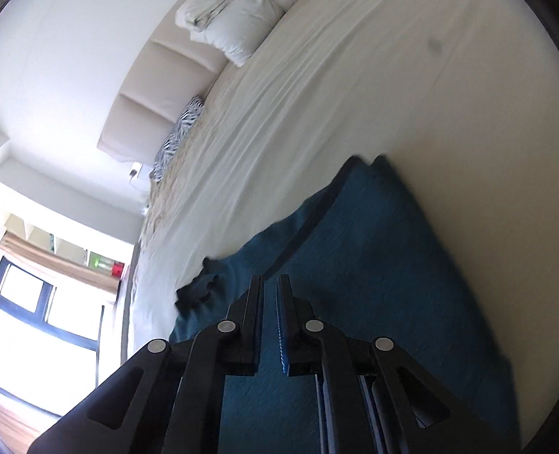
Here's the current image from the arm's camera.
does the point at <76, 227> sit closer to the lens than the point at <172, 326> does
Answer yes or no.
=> no
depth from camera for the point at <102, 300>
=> 197.2 cm
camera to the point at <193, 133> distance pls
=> 100.2 cm
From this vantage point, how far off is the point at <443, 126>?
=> 12.8 cm
